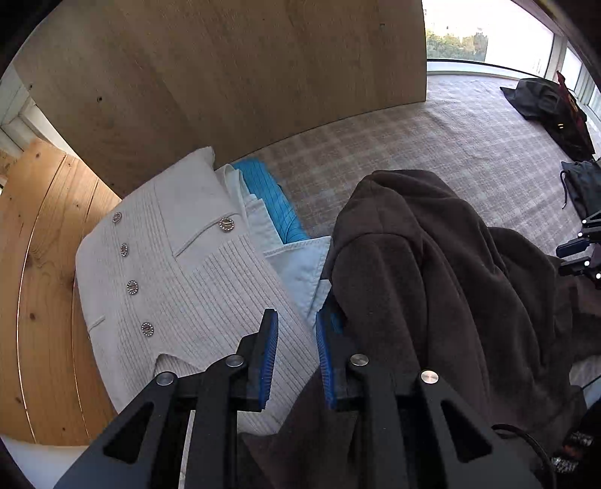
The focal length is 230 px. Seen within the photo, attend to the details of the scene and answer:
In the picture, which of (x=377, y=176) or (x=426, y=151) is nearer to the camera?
(x=377, y=176)

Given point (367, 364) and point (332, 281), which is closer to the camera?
point (367, 364)

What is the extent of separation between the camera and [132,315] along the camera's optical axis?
0.154 m

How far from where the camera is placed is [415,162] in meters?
0.248

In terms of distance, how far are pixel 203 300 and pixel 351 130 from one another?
0.287 meters

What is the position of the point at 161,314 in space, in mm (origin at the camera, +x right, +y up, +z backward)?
(-105, -46, -153)

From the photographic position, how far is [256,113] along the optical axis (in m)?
0.303

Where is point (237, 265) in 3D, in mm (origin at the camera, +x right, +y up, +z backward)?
(-42, -7, -160)

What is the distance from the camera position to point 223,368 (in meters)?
0.071

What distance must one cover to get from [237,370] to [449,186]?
11.21 inches

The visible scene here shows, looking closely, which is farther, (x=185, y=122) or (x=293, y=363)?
(x=185, y=122)

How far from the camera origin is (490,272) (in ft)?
0.494

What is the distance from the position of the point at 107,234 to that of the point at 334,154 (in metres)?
0.284

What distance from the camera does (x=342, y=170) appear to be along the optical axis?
265 millimetres

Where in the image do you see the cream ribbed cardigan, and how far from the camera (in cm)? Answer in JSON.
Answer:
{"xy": [158, 263], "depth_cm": 16.6}

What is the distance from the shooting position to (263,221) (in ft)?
0.619

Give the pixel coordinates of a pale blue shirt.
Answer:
(301, 263)

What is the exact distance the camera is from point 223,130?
1.013 feet

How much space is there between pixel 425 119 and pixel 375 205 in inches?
9.56
